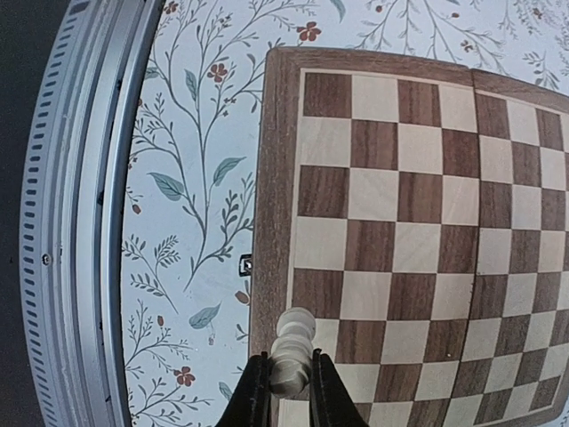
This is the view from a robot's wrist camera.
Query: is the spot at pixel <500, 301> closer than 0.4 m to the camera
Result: yes
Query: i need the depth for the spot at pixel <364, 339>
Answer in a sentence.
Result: The estimated depth of the spot at pixel <364, 339> from the camera is 0.172 m.
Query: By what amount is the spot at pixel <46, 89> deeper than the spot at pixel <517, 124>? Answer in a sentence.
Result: The camera's distance to the spot at pixel <46, 89> is greater than its distance to the spot at pixel <517, 124> by 0.058 m.
